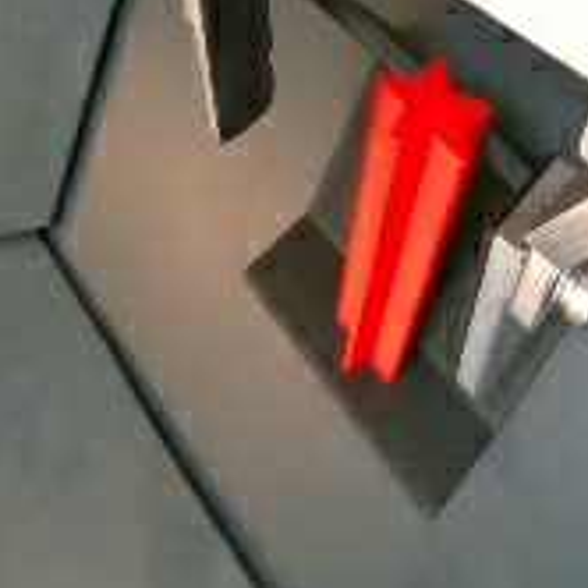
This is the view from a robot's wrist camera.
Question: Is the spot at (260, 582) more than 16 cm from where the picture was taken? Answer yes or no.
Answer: yes

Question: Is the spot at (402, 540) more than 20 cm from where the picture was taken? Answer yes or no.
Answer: yes

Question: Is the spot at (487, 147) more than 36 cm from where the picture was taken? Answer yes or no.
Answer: no

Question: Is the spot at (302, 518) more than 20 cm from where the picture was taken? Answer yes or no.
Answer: yes

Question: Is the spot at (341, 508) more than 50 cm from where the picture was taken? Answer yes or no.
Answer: no

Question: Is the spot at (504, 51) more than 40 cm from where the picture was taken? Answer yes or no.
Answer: no

